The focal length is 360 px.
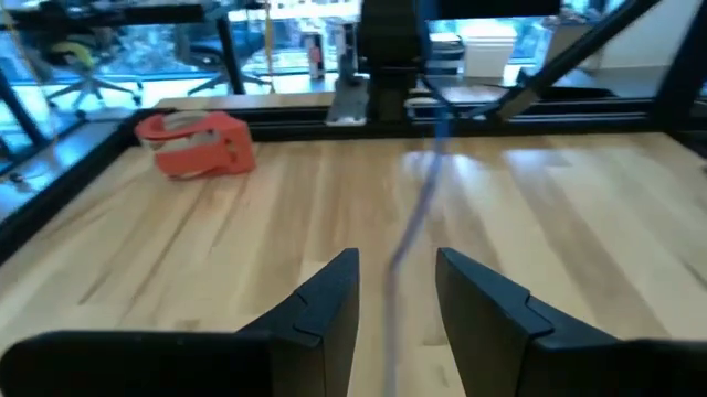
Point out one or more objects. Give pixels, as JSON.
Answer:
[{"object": "thin bluish strand", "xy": [418, 215]}]

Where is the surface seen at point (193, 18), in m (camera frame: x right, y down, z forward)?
(-0.718, -0.813, 1.563)

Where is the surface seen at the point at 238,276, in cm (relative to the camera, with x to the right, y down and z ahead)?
(-10.1, 6.3, 30.4)

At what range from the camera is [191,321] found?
271 mm

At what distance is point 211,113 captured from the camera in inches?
17.11

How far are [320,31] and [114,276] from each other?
3284 mm

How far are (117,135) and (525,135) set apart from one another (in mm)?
567

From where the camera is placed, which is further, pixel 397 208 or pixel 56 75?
pixel 56 75

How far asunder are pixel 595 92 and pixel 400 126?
0.311 m

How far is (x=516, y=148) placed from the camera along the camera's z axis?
45.8 cm

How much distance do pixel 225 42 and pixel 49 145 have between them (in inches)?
62.17

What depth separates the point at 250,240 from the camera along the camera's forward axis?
1.113 ft

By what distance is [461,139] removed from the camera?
18.89 inches

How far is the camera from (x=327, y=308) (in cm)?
6.7

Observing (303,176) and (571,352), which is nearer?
(571,352)

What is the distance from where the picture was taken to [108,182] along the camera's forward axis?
0.434m

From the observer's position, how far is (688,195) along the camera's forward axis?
0.366 m

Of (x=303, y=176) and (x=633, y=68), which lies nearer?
(x=303, y=176)
